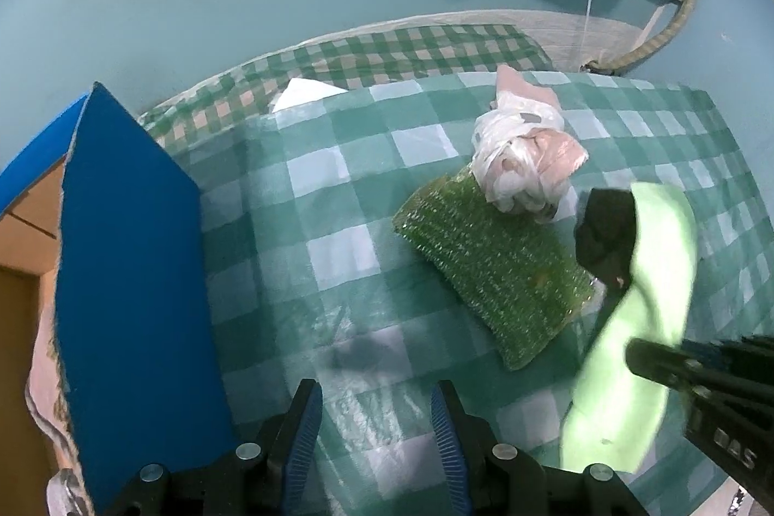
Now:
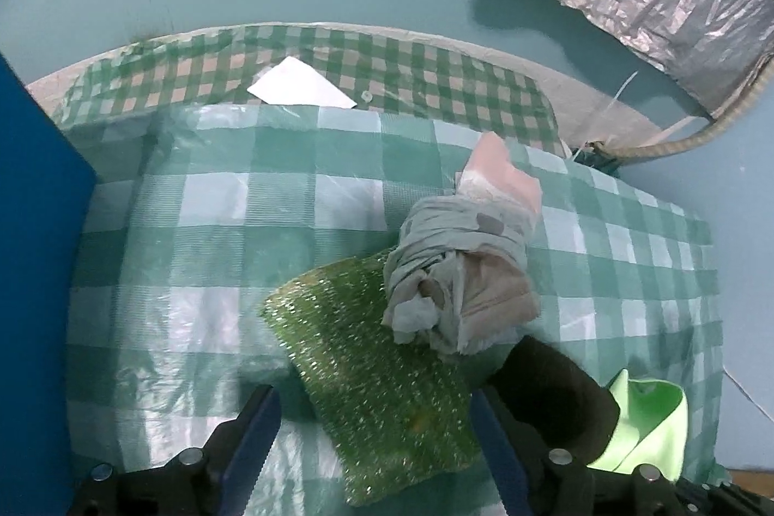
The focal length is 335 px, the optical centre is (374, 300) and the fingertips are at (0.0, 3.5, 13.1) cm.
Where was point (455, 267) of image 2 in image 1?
[521, 147]
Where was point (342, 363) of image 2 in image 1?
[468, 246]
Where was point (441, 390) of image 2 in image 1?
[546, 249]
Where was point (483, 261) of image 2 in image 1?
[537, 138]
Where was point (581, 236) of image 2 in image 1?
[601, 125]
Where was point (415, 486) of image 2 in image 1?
[555, 340]
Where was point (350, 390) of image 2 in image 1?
[481, 265]
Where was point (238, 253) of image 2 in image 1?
[354, 200]
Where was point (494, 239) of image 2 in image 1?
[538, 124]
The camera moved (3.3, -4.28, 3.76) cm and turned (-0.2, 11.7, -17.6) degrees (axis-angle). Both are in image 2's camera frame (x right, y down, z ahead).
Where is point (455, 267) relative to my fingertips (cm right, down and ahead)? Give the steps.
Match in image 1: (521, 147)
Lens distortion: too large to triangulate
Estimated depth: about 11.3 cm
Right of the camera = (x - centre x) * depth / focal length = (455 - 374) * 11.3 / 335 = 2.7 cm
Down from the camera = (y - centre y) * depth / focal length = (267 - 300) * 11.3 / 335 = -1.1 cm
From the fingertips = (right, down, depth) - fingertips = (2.7, -1.1, 11.3) - (0.0, 3.5, 13.1) = (2.7, -4.6, -1.8) cm
Between the fingers? no
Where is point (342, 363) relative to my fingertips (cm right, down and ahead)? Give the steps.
Match in image 1: (468, 246)
Lens distortion: small
Without the rotation = (468, 246) rotated by (0.2, -11.7, 17.6) degrees = (410, 267)
Parallax in y = 267 - 363 = -96 px
Pixels from centre = 267 - 300 = -33 px
Depth = (focal length * move down - pixels from centre * move ahead) / parallax = (335 * (-4.28) - (-33) * 3.76) / (-96) = (-1433.8 - (-124.08)) / (-96) = -1309.72 / (-96) = 13.6 cm
Right of the camera = (x - centre x) * depth / focal length = (342 - 374) * 13.6 / 335 = -1.3 cm
Down from the camera = (y - centre y) * depth / focal length = (363 - 300) * 13.6 / 335 = 2.6 cm
From the fingertips = (right, down, depth) - fingertips = (-1.3, 2.6, 13.6) - (0.0, 3.5, 13.1) = (-1.3, -0.9, 0.5) cm
Between the fingers? maybe
